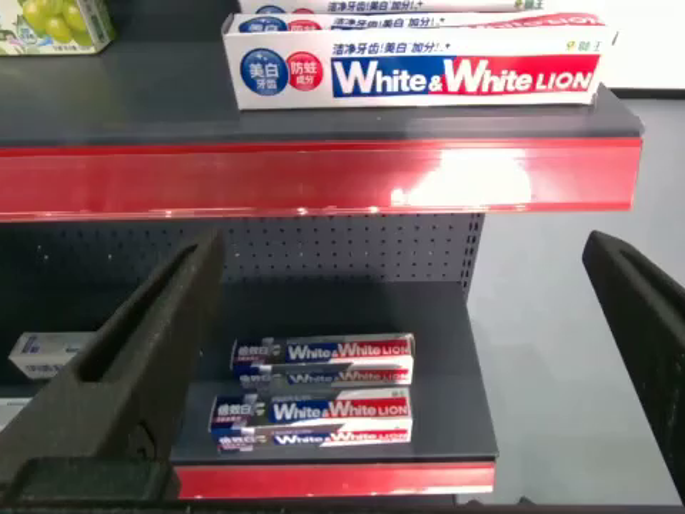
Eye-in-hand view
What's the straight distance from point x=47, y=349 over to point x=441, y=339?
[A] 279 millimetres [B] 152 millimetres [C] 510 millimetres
C
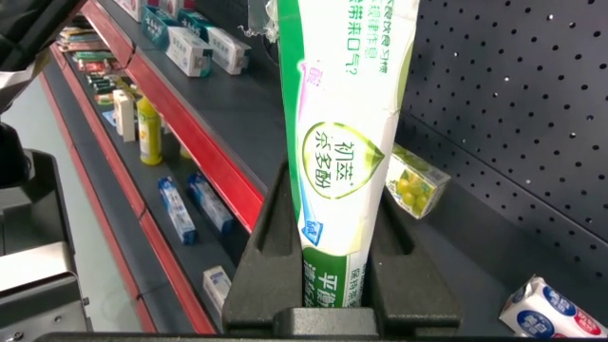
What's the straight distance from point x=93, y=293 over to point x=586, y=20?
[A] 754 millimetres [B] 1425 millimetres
B
